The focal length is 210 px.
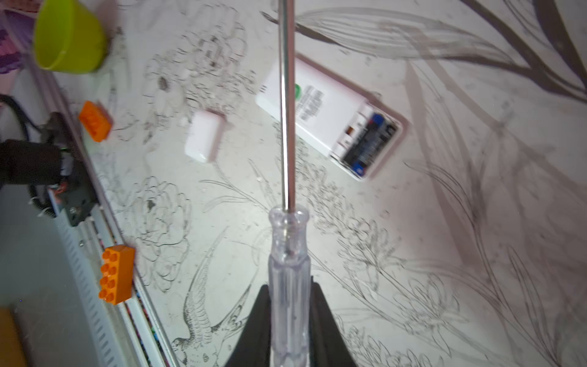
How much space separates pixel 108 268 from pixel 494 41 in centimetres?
45.3

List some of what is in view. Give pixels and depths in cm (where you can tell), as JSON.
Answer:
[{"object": "green bowl", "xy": [68, 38]}, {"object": "screwdriver", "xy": [288, 254], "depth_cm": 7.8}]

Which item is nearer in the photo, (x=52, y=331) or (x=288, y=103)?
(x=288, y=103)

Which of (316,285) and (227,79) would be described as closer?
(316,285)

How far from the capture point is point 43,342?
36.3cm

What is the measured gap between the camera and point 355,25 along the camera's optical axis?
0.186 m

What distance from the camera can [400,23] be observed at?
0.171 m

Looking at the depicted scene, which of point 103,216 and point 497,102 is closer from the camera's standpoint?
point 497,102

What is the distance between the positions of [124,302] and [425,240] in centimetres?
37.9

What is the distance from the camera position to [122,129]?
0.310 m

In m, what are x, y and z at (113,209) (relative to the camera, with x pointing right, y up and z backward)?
(-0.262, -0.043, -0.310)

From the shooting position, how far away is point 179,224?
0.257 metres

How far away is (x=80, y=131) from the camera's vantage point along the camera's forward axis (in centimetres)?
35.6

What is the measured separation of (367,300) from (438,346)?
0.175 feet

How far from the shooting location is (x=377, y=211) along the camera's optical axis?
17.2 cm

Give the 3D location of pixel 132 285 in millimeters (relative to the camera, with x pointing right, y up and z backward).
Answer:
(-216, -139, -286)

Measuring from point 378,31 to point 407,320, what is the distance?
22.2 centimetres

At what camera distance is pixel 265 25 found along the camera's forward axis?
222 mm
